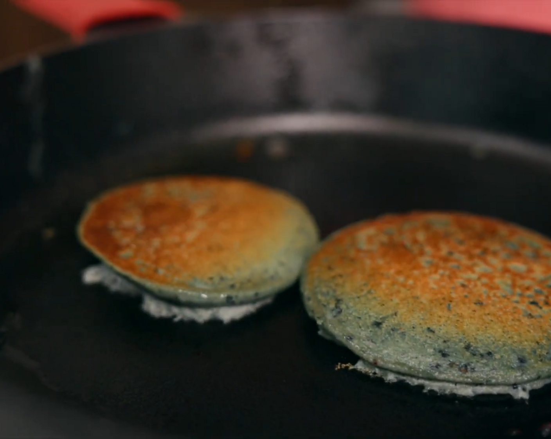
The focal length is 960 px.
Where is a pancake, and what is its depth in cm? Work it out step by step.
Position in the image: (198, 240)
Edge pixels: (79, 237), (317, 242)
Span in the image = sqrt((317 - 79)^2 + (242 - 237)^2) = 238 px
Physical span ≈ 9.3 cm
Distance from the camera = focal length * physical span / span in the image = 960 * 9.3 / 238 = 37.5 cm
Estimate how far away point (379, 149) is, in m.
0.47
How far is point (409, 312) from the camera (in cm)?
33.6
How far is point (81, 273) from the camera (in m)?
0.38
